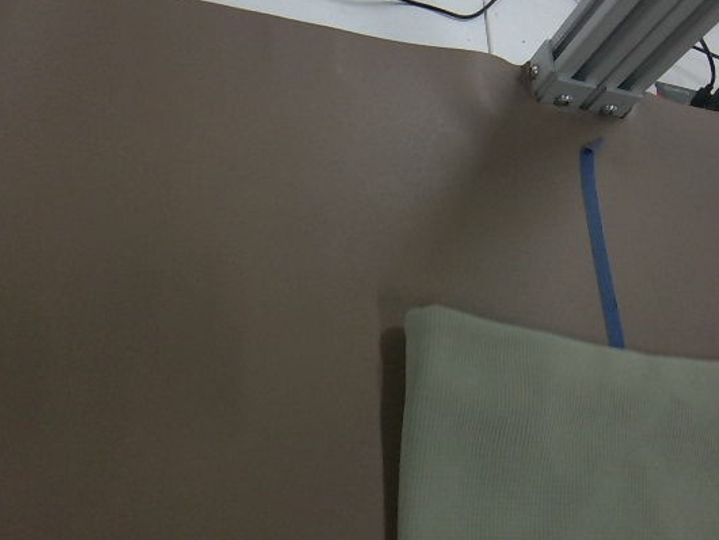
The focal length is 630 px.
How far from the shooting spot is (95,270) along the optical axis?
275 mm

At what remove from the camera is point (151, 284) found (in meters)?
0.280

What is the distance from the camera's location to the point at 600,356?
13.17 inches

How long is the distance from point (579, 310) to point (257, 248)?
0.175 metres

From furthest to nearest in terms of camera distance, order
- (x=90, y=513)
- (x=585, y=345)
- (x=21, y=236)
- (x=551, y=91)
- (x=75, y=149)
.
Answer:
(x=551, y=91), (x=585, y=345), (x=75, y=149), (x=21, y=236), (x=90, y=513)

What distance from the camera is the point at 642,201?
390mm

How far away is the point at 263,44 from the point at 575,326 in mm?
231

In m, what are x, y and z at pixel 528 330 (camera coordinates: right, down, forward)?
(0.086, 0.031, 0.327)

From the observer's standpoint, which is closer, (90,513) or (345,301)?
(90,513)

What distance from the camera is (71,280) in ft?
0.887

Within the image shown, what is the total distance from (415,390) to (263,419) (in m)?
0.072

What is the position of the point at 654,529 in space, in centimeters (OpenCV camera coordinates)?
(13.8, 12.2, 30.3)

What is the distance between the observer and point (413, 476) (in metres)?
0.279

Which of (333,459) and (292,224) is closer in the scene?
(333,459)

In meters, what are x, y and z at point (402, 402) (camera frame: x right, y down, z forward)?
(0.020, 0.061, 0.292)

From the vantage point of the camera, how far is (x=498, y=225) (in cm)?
35.0

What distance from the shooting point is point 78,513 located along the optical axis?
0.236 meters

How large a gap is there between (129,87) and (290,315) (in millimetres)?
145

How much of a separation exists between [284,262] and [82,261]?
0.298 ft

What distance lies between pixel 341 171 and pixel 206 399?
0.138 meters

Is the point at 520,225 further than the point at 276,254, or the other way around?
the point at 520,225

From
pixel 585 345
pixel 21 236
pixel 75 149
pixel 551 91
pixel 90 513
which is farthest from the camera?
pixel 551 91

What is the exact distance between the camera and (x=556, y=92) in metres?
0.389
